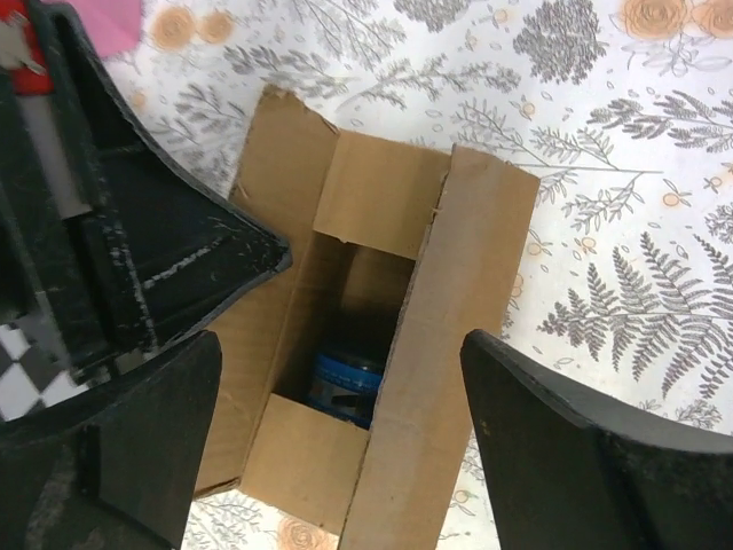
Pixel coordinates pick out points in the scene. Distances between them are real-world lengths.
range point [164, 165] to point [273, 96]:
6.2 cm.
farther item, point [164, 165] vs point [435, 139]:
Point [435, 139].
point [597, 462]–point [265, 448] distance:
18.5 cm.
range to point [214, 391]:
14.1 cm.
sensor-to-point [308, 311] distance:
26.1 cm.
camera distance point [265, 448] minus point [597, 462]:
15.7 cm.
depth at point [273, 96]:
19.4 cm.
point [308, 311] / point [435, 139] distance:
16.8 cm.
